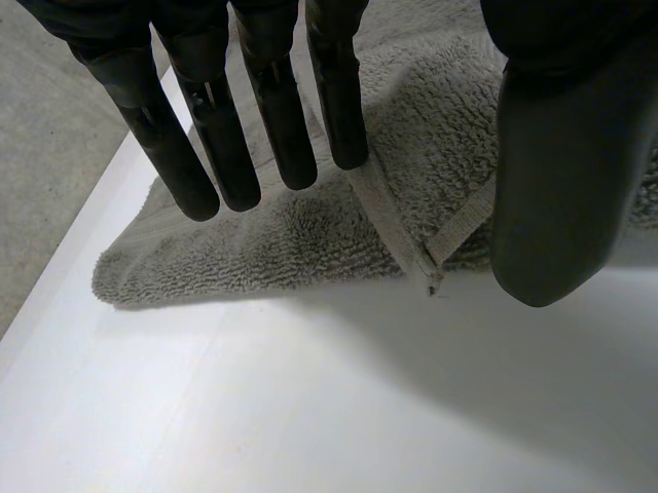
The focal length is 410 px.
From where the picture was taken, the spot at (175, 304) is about 28.2 cm away.
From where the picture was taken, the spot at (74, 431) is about 29.4 cm away.
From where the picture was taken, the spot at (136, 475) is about 22.6 cm away.
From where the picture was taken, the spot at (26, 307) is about 58.0 cm away.
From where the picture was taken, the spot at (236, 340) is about 22.6 cm away.
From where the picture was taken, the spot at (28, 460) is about 32.0 cm away.
